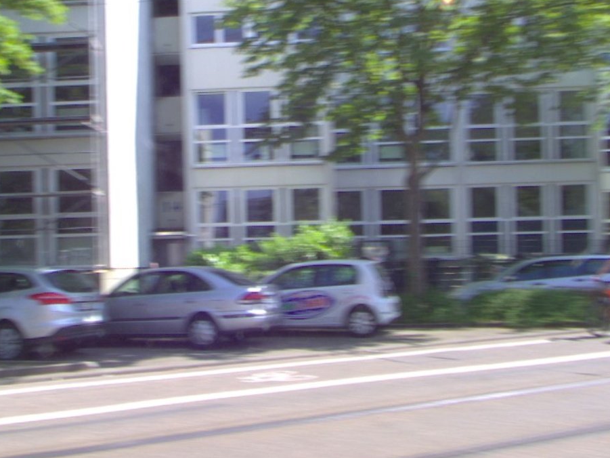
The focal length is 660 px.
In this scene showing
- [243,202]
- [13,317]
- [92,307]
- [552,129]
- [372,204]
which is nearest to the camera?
[13,317]

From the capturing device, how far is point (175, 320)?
11441 millimetres

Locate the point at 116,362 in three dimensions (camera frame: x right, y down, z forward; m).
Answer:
(-2.94, 2.00, 10.01)

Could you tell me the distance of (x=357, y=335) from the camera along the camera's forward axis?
42.1 ft

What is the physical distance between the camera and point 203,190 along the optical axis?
1019 inches

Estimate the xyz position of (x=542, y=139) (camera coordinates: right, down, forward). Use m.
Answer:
(9.58, -3.50, 28.84)

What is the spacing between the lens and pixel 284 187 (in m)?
26.1

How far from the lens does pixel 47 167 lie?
61.0 ft

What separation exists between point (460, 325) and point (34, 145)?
12531 mm

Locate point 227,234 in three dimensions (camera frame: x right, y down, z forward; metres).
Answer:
(-3.08, 0.19, 25.93)

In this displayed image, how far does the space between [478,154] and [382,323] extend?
1953 centimetres

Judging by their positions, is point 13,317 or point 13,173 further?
point 13,173

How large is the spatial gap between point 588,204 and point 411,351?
20.2 metres

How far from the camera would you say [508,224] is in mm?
28469

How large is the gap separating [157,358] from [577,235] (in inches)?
890

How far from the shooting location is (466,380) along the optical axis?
8.27m

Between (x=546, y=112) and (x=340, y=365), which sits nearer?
(x=340, y=365)

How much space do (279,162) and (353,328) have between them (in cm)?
1419

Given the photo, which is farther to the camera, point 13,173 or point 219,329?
point 13,173

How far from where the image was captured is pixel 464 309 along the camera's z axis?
1527 cm

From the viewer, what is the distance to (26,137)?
18551mm

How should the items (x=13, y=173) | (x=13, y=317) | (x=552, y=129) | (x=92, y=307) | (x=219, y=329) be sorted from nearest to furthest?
1. (x=13, y=317)
2. (x=92, y=307)
3. (x=219, y=329)
4. (x=13, y=173)
5. (x=552, y=129)

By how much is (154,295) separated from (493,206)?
2431 cm
